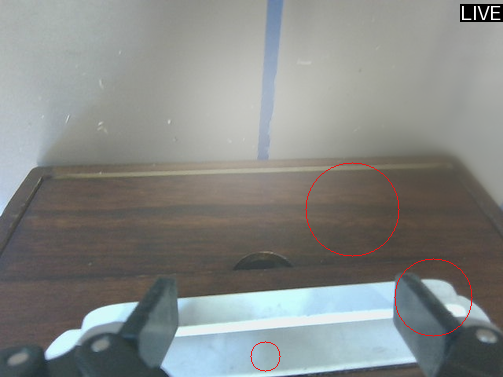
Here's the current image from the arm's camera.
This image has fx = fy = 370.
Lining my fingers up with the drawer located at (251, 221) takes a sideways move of 2cm left.
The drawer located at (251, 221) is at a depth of 25cm.
